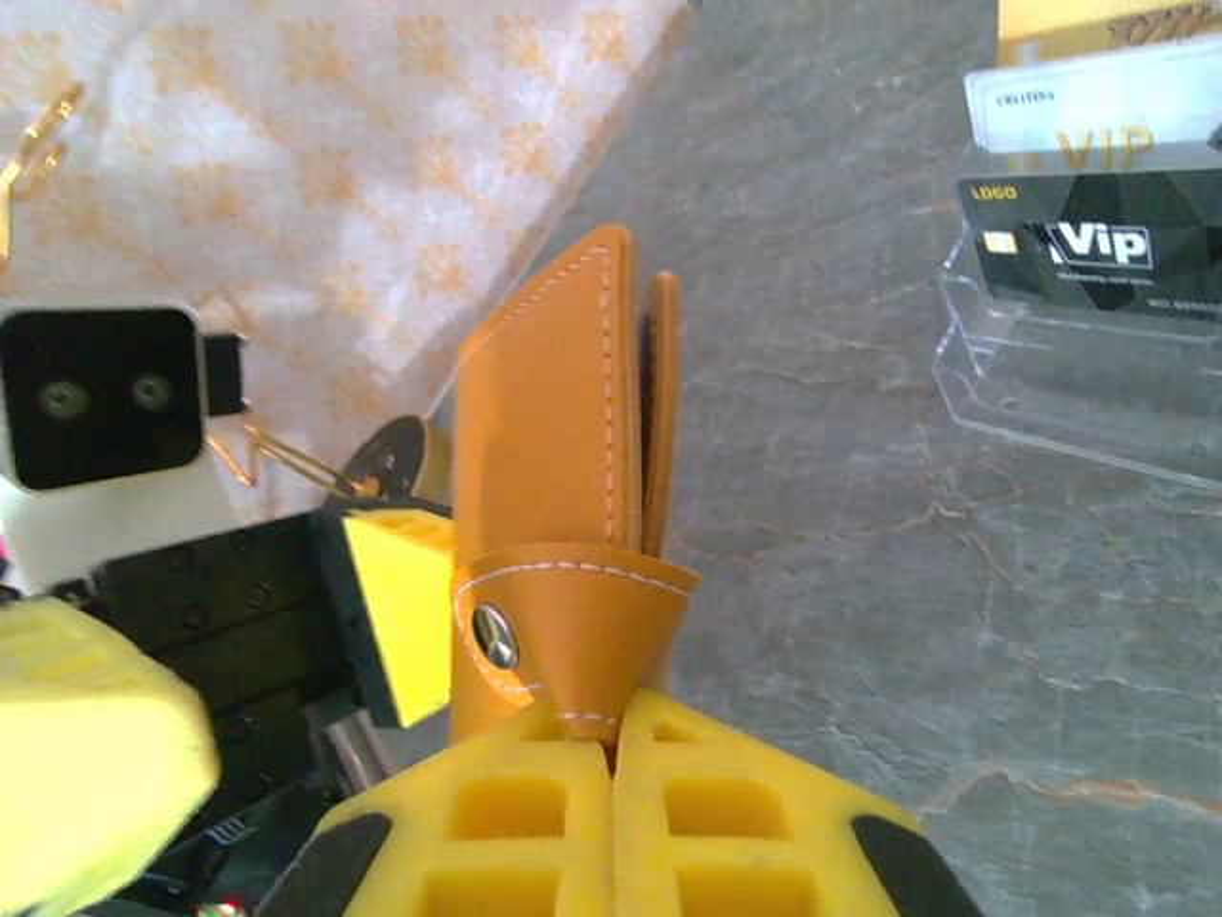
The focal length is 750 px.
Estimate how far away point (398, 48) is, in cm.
63.3
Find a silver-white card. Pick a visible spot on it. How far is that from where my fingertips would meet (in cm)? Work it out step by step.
Where the fingertips would meet: pixel (621, 733), depth ≈ 9.3 cm
Silver-white card: pixel (1135, 96), depth ≈ 20.8 cm
Forward = object depth - fingertip depth = 20.8 - 9.3 = 11.5 cm
Right of the fingertips ≈ 14.5 cm
Down from the fingertips ≈ -13.5 cm
Total distance = √(forward² + right² + down²) = √(11.5² + 14.5² + (-13.5)²) = 22.9 cm
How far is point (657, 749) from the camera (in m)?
0.075
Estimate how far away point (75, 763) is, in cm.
10.6
